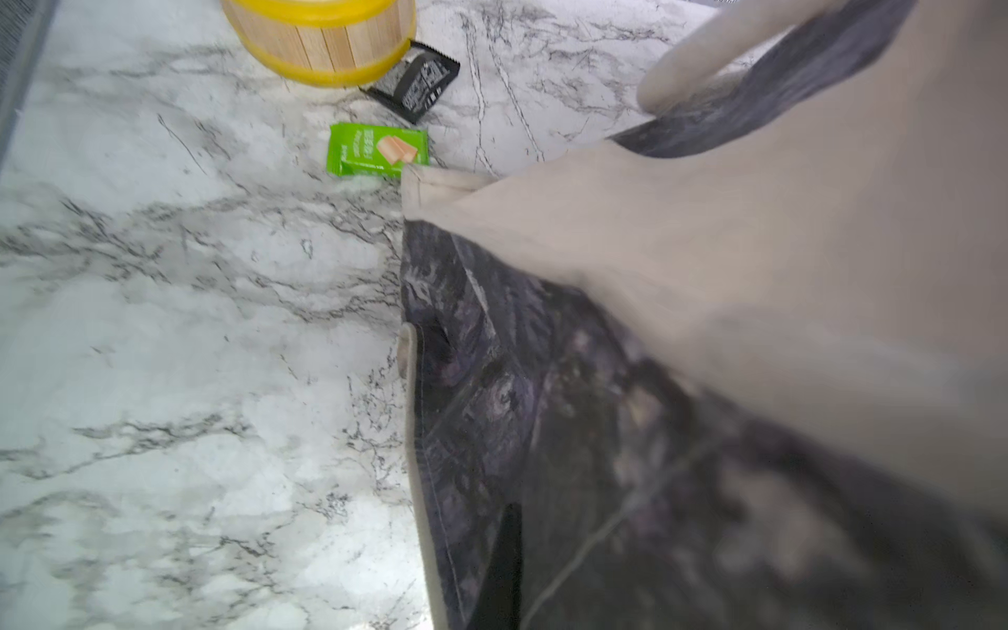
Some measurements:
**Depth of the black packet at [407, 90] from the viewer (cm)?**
about 30.6 centimeters

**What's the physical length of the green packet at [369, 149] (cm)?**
about 7.9 centimeters

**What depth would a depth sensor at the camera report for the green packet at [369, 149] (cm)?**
about 29.1 centimeters

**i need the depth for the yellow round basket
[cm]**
about 27.8 centimeters

